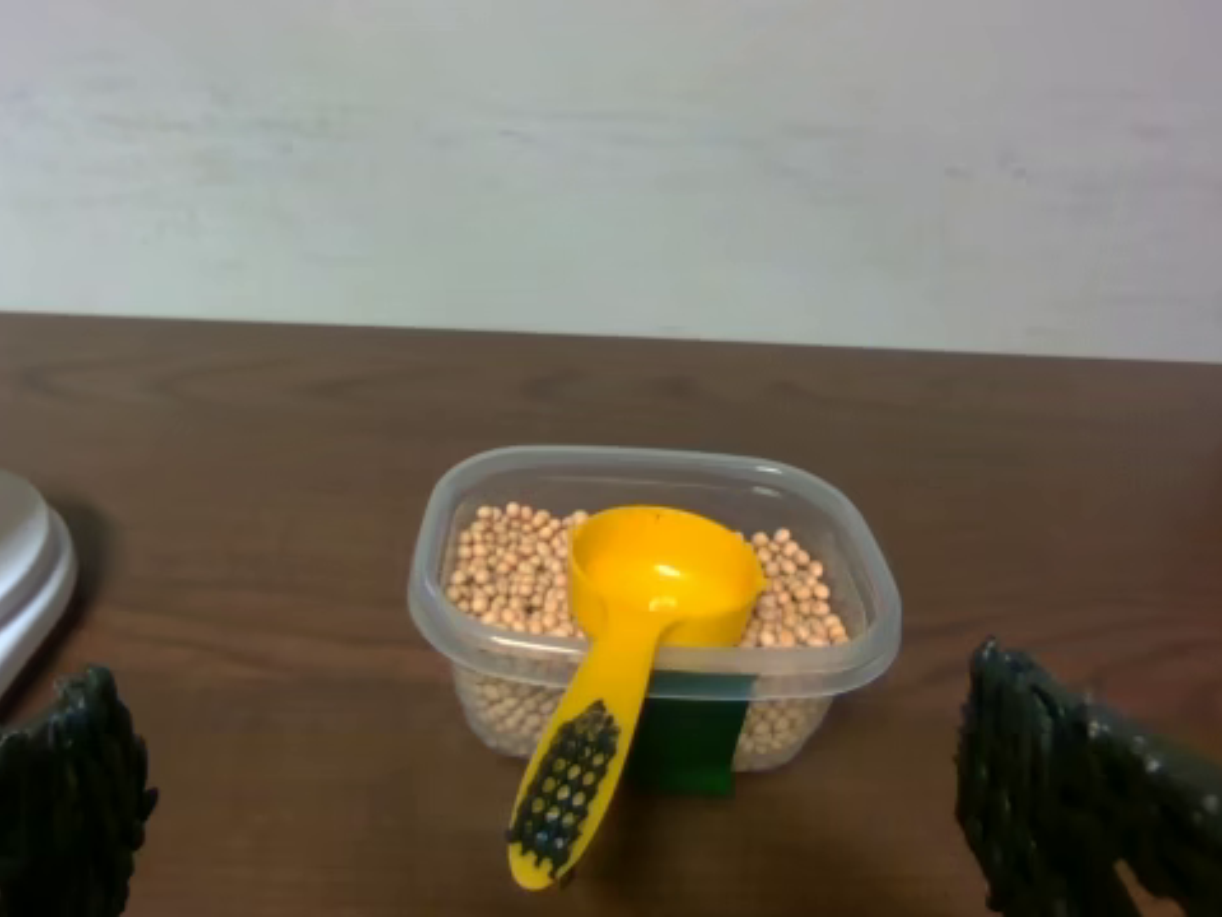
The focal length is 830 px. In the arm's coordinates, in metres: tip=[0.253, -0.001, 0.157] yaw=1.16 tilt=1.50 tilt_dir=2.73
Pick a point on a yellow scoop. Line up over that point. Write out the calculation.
Yellow scoop: at (665, 569)
Spot straight below the gripper: below the image
Offset right in the image: about 0.049 m
Offset up in the image: about 0.168 m
Image right, in the arm's axes = (cos(yaw), sin(yaw)) = (cos(1.16), sin(1.16)) = (0.399, 0.917)
Image up, in the arm's axes = (-sin(yaw), cos(yaw)) = (-0.917, 0.399)
Move = offset right * image right + offset up * image up = 0.049 * (0.399, 0.917) + 0.168 * (-0.917, 0.399) = (-0.135, 0.112) m
Goal = tip + move = (0.253, -0.001) + (-0.135, 0.112) = (0.118, 0.111) m
Distance to move = sqrt((-0.135)^2 + 0.112^2) = 0.175 m
Lined up before moving (within 0.02 m)? 0.175 >= 0.02, so no
